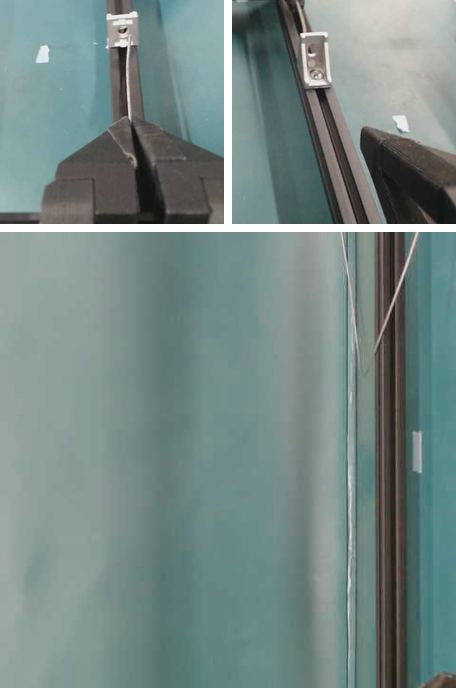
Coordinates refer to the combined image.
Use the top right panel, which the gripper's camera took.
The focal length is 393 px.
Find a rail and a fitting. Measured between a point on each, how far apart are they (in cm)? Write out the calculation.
Rail: at (329, 132), depth ~ 22.9 cm
Fitting: at (315, 58), depth ~ 26.0 cm
Difference across the image ~ 4.9 cm
Depth difference = 26.0 - 22.9 = 3.1 cm
Distance = sqrt(difference across the image**2 + depth difference**2) = sqrt(4.9**2 + 3.1**2) = 5.8 cm
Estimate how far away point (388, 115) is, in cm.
29.7
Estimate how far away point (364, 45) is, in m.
0.37
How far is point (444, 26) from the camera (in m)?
0.40
